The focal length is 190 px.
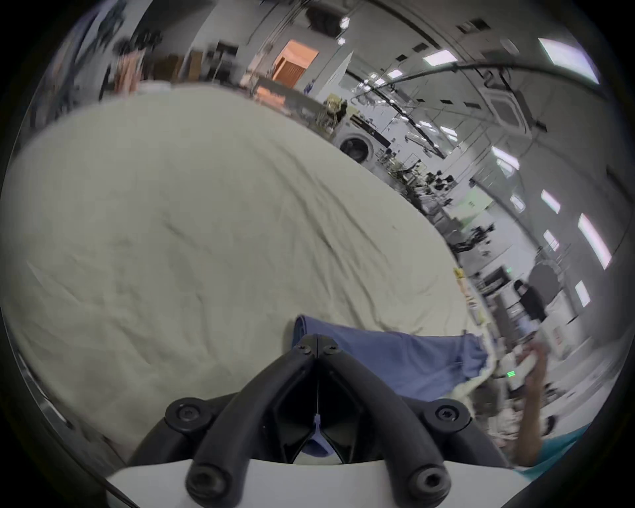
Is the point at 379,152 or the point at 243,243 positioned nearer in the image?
the point at 243,243

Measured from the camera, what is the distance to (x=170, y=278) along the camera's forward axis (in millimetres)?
132

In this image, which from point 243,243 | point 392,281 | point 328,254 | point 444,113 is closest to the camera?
point 243,243

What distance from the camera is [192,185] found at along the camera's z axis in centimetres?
20.4

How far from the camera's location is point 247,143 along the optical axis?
35.4 centimetres

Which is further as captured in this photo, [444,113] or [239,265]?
[444,113]

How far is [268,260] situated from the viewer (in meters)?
0.21

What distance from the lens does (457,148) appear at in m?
5.21

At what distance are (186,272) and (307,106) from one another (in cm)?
207.3

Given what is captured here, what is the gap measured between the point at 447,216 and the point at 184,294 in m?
5.84

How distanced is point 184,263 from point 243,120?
1.661ft

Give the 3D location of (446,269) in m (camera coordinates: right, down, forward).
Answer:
(0.649, 0.074, 0.801)

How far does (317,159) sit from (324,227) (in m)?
0.33

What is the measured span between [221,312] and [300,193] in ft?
0.87

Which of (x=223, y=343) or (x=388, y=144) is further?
(x=388, y=144)

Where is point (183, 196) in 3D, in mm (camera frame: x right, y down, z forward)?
(-167, -72, 185)

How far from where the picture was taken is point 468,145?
4.80 metres

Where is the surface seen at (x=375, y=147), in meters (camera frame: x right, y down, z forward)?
(0.676, -1.263, 1.911)

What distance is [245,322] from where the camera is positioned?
156 mm

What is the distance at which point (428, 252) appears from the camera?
0.71 meters

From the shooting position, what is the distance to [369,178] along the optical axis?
86.4 cm

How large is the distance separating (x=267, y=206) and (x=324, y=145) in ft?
2.20

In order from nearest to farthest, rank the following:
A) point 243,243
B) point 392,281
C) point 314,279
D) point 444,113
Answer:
point 243,243 → point 314,279 → point 392,281 → point 444,113
